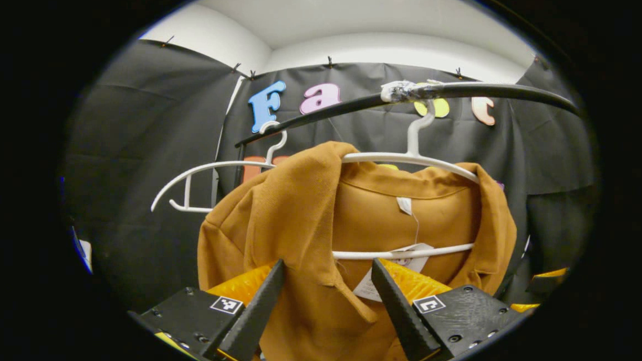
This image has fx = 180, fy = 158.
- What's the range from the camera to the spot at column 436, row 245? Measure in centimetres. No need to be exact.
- The depth is 13 cm.
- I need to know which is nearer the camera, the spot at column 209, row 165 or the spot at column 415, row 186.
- Should be the spot at column 415, row 186.
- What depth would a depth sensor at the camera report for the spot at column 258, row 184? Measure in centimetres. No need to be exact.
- Somewhere near 13 cm.
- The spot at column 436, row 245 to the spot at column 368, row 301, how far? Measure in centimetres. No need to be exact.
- I get 9 cm.
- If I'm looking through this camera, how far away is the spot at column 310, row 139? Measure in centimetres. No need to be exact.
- Somewhere near 77 cm.
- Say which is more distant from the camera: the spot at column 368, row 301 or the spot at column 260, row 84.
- The spot at column 260, row 84 is further.
